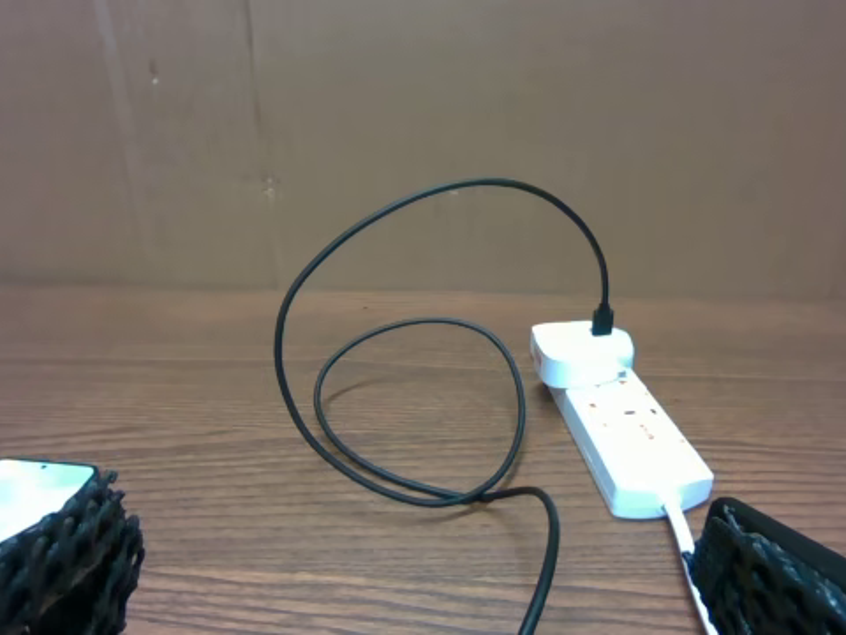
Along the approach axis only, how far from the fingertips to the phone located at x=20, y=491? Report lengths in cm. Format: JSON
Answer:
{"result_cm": 19.4}
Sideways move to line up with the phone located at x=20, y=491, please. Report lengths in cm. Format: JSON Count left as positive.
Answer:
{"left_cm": 24.7}
